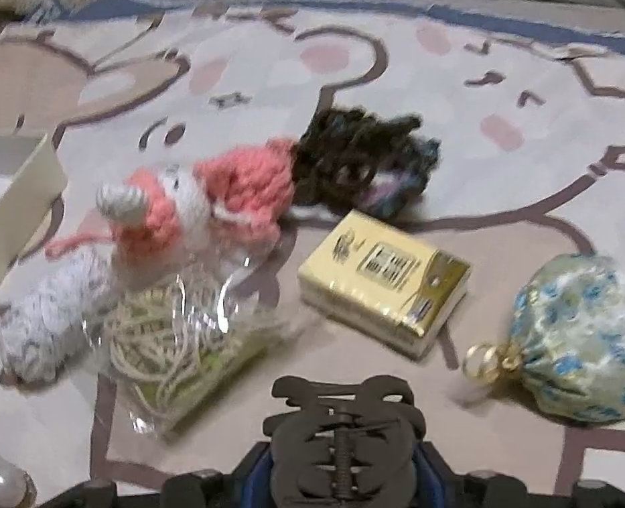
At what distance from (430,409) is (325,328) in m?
0.067

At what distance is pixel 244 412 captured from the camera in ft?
0.743

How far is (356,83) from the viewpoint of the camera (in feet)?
1.301

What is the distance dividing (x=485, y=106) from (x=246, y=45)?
227 millimetres

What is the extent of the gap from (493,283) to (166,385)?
0.178 m

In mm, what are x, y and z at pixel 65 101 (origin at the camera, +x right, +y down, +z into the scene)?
(-254, -165, 457)

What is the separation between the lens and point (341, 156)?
29.2cm

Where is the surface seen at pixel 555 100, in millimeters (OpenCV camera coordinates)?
(200, -137, 374)

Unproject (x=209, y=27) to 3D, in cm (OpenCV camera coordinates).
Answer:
(-10.9, -23.9, 47.8)

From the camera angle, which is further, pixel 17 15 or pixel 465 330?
pixel 17 15

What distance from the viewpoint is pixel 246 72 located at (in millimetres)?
421

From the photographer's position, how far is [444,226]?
296mm

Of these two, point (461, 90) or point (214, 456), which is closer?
point (214, 456)

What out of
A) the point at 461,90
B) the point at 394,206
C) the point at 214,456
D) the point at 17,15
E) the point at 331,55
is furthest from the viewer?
the point at 17,15

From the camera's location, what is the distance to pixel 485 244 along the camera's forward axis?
28.4 cm

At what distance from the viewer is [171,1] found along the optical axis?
23.06 inches

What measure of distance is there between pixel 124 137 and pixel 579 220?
34.9 centimetres

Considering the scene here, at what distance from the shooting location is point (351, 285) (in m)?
0.242

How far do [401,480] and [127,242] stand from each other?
190 mm

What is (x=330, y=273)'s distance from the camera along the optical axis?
24.7 cm

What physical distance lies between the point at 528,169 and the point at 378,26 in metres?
0.218

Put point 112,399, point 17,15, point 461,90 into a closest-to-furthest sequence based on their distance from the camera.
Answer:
point 112,399 → point 461,90 → point 17,15

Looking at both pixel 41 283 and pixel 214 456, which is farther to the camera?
pixel 41 283
